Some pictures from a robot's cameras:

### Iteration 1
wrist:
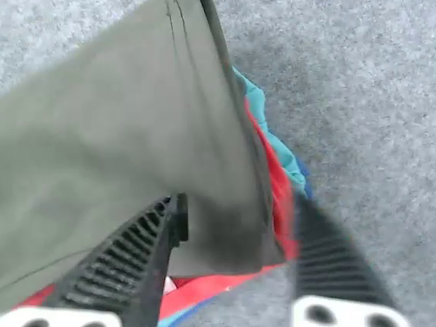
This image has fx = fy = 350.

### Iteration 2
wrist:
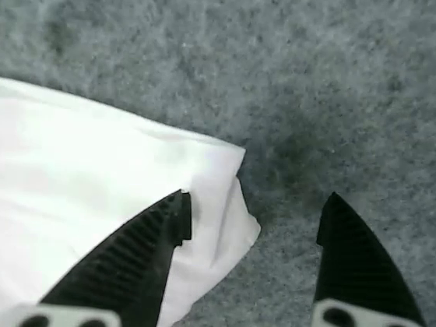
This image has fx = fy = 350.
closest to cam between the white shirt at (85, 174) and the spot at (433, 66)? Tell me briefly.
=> Should be the spot at (433, 66).
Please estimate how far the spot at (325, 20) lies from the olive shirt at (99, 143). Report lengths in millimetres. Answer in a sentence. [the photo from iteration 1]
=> It's about 188 mm.
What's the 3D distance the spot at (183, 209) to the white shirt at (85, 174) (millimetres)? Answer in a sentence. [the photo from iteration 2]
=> That's roughly 40 mm.
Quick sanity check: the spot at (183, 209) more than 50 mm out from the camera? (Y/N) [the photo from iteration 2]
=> Y
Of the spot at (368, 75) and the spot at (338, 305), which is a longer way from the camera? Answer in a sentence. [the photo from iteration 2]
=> The spot at (368, 75) is the farther one.
